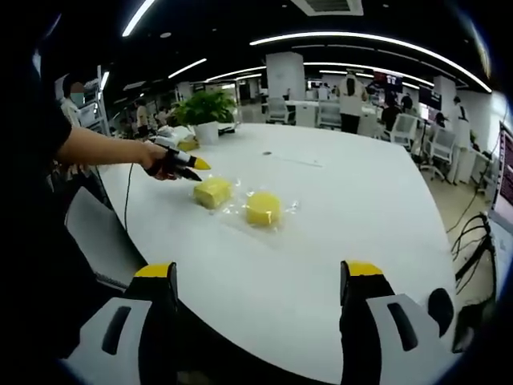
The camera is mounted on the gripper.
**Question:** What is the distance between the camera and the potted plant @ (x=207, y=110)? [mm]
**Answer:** 819

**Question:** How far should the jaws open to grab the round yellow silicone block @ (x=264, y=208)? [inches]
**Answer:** 2.9

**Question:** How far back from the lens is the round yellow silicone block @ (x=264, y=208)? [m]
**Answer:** 0.349

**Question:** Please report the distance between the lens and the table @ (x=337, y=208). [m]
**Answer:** 0.375

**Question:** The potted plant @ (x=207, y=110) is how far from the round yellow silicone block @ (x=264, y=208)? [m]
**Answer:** 0.724

